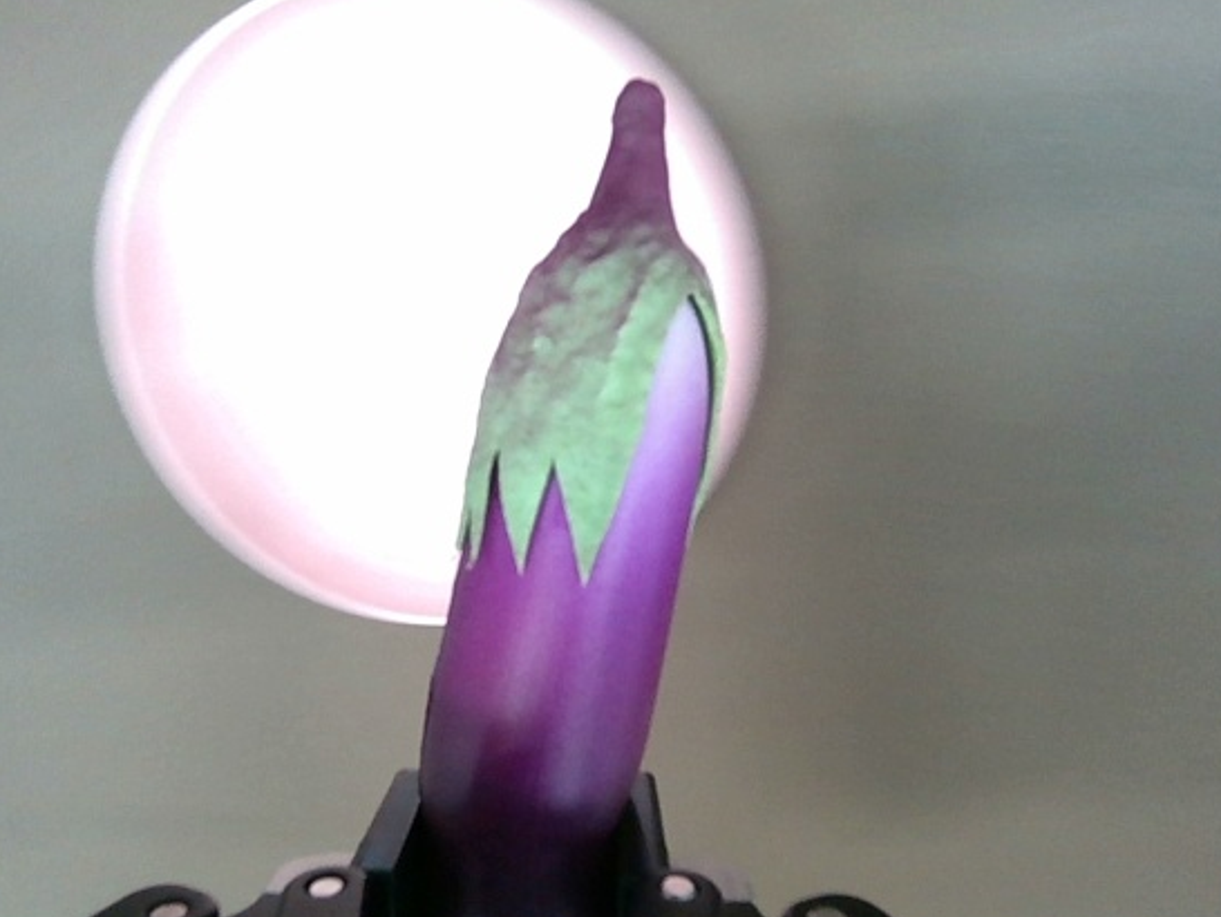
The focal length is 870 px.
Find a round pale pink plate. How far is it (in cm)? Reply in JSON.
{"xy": [343, 182], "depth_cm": 26.3}
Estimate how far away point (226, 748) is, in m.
0.360
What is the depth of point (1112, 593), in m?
0.300
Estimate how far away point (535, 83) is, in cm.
24.6
